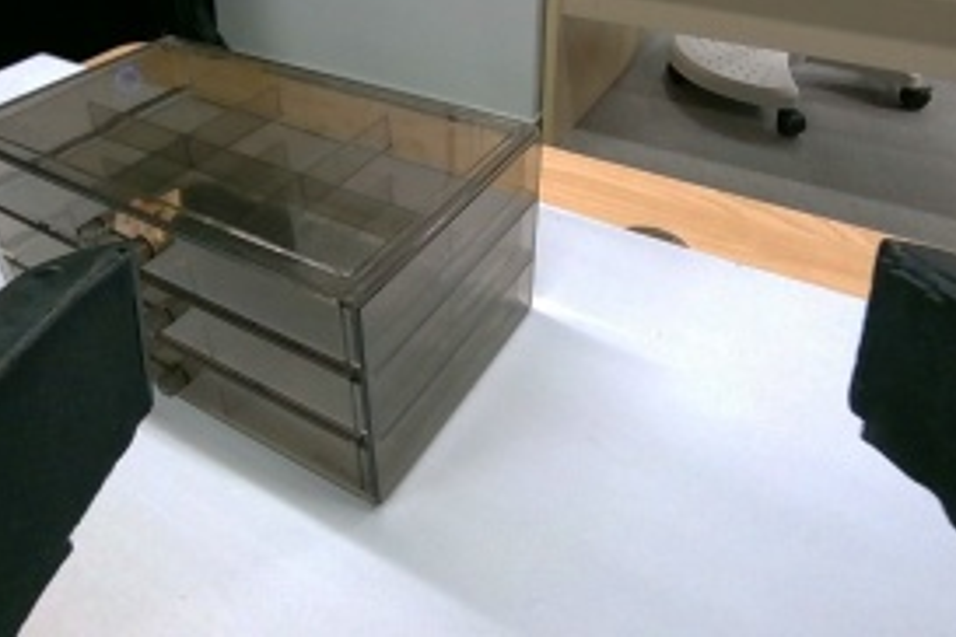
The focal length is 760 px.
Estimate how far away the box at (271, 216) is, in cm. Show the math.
Actual span ~ 25.0 cm
Opposite edges: (37, 92), (501, 338)
Span in pixels = sqrt((501 - 37)**2 + (338 - 92)**2) = 525 px
Depth = focal length * actual span / span in pixels = 760 * 25.0 / 525 = 36.2 cm
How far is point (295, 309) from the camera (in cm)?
25.7
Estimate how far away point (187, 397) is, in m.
0.335
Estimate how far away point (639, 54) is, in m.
2.104
